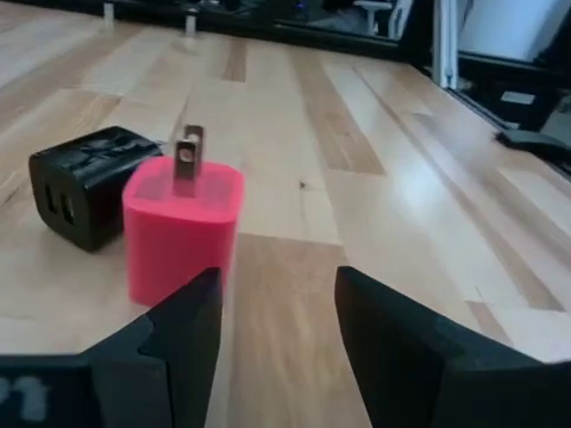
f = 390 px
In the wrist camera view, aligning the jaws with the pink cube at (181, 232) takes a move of 3cm left and 2cm up.
